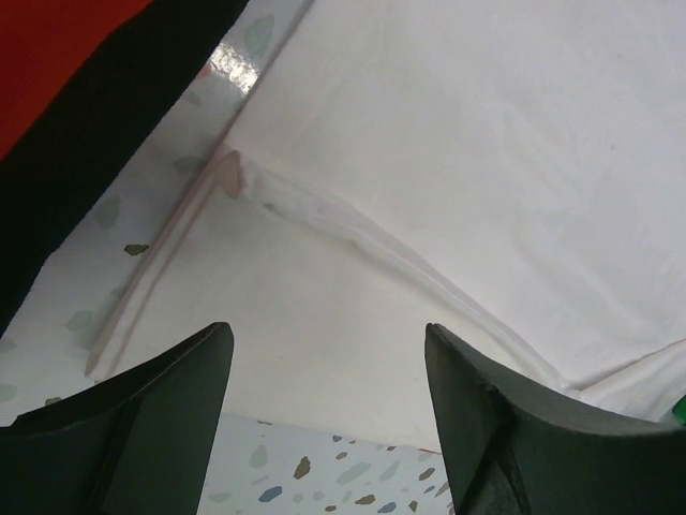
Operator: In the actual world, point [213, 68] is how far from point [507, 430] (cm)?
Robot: 15.4 cm.
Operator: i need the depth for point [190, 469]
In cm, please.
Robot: 10.8 cm.
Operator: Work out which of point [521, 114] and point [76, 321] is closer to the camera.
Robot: Point [76, 321].
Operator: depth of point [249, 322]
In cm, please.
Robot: 20.9 cm.
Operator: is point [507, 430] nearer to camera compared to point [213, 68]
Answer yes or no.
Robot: Yes.
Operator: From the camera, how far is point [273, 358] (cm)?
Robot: 22.5 cm.
